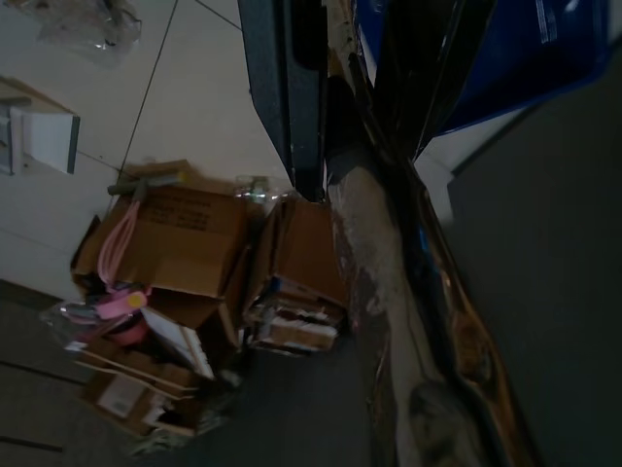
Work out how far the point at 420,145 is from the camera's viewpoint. 3.1 inches
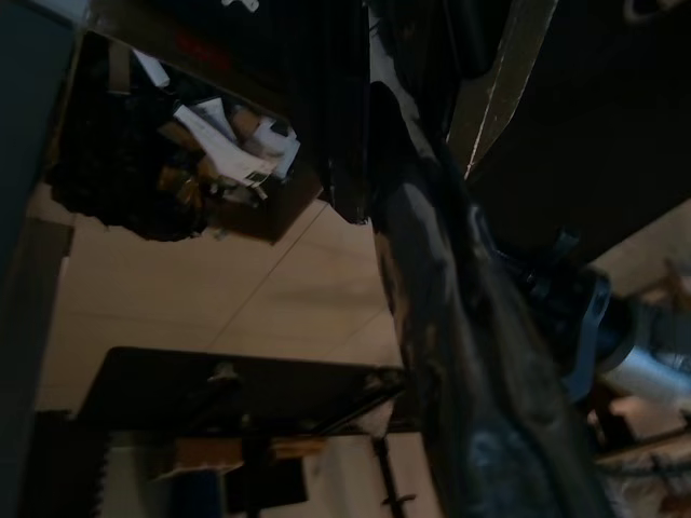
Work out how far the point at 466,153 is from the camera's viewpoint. 2.6 inches
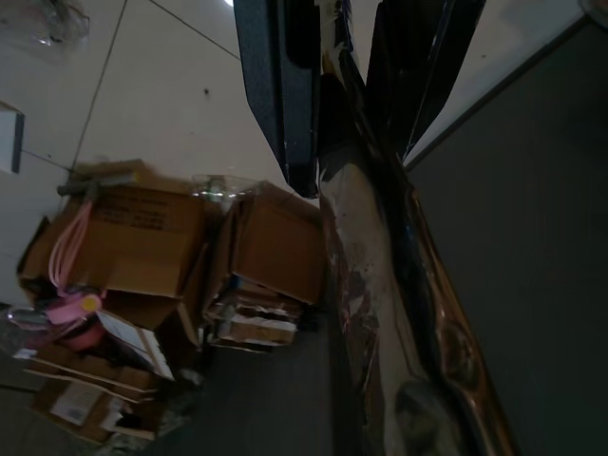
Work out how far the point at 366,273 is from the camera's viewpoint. 2.4 inches
